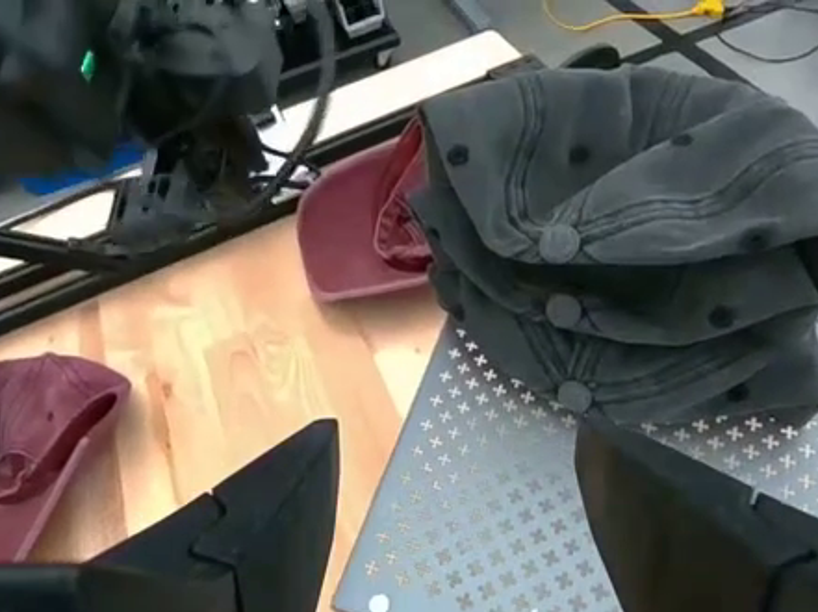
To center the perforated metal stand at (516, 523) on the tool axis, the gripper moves 0.048 meters right and 0.134 meters down.
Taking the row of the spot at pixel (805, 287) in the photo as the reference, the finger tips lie below it.
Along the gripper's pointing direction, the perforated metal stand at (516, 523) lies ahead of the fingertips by 0.148 meters.
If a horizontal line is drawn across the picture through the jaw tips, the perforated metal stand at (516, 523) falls below it.
